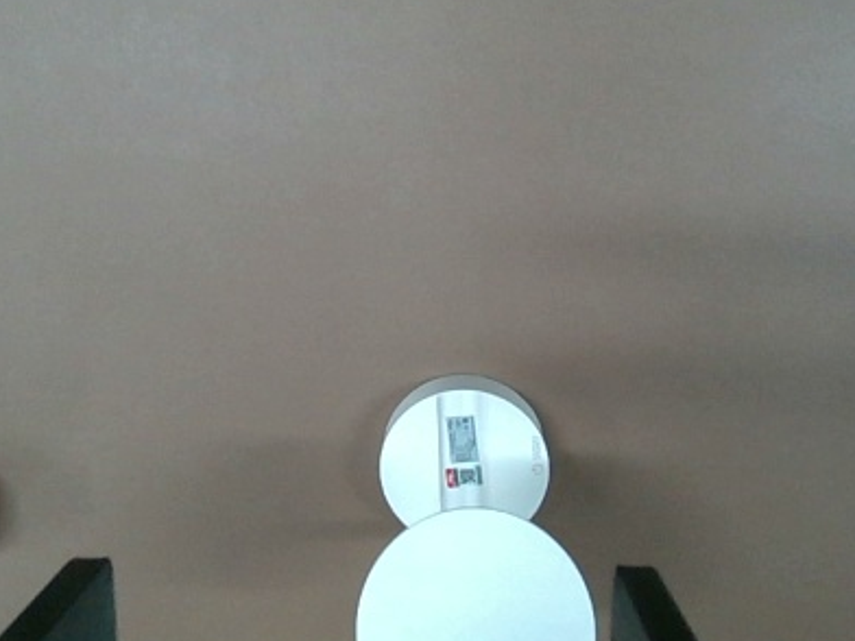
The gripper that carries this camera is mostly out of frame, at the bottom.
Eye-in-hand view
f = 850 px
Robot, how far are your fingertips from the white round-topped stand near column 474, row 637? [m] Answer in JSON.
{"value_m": 0.272}
